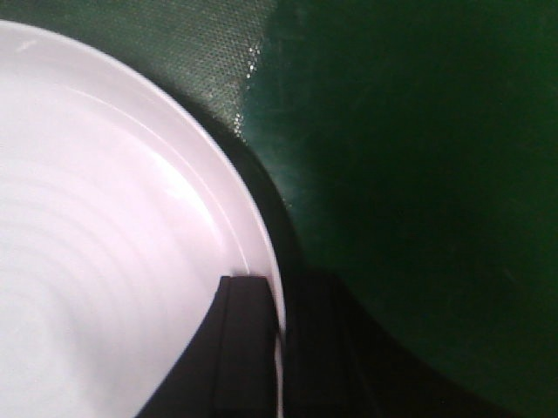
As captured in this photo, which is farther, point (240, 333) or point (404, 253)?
point (404, 253)

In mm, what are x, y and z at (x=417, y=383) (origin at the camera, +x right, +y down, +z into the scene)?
(29, 39, 90)

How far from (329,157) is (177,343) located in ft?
0.248

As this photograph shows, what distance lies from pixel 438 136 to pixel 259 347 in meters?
0.080

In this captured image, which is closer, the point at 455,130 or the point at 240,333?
the point at 240,333

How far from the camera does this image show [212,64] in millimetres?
128

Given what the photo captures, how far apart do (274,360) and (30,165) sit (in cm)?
9.9

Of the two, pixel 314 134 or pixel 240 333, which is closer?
pixel 240 333

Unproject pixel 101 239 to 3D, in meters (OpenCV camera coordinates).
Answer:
(-0.057, 0.015, 0.139)

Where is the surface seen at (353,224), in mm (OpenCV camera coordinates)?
(23, 9, 131)

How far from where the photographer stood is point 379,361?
0.313ft

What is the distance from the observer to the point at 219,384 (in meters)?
0.078

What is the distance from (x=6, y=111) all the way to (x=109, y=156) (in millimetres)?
32

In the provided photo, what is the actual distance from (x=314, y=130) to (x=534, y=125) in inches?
2.49

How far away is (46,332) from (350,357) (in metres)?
0.108

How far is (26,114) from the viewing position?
0.131 metres

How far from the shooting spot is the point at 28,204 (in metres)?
0.140

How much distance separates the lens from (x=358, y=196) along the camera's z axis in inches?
5.13

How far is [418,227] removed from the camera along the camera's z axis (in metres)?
0.130

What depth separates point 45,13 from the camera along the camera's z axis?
130 mm

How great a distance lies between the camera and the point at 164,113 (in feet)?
0.378
